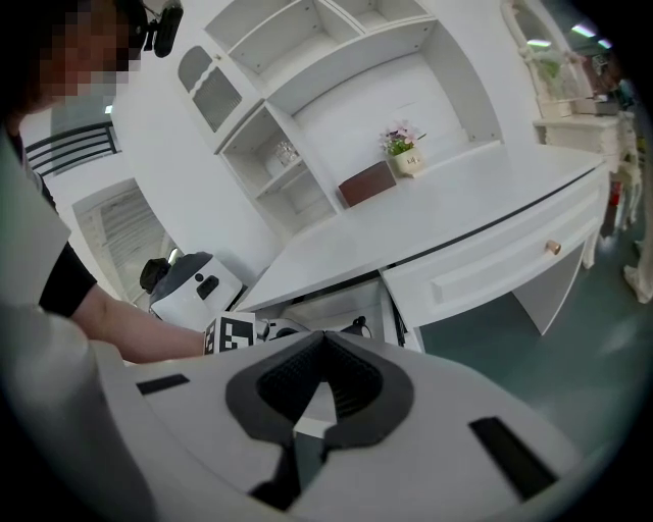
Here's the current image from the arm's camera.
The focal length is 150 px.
Query: Of the brown box at (364, 183) and the spot at pixel (447, 218), which is a longer way from the camera?
Result: The brown box at (364, 183).
Query: Of the spot at pixel (202, 175) and the little flower pot at (407, 156), which is a longer way from the camera?
Result: The spot at pixel (202, 175).
Query: Of the spot at pixel (283, 199) and the spot at pixel (224, 151), which is a longer way from the camera?
Result: The spot at pixel (283, 199).
Query: Of the spot at pixel (252, 263) and the spot at pixel (331, 250), which is a longer way from the camera?
Result: The spot at pixel (252, 263).
